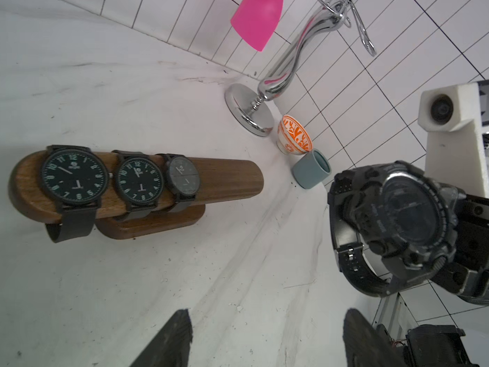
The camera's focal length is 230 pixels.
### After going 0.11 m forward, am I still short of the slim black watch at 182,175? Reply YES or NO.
YES.

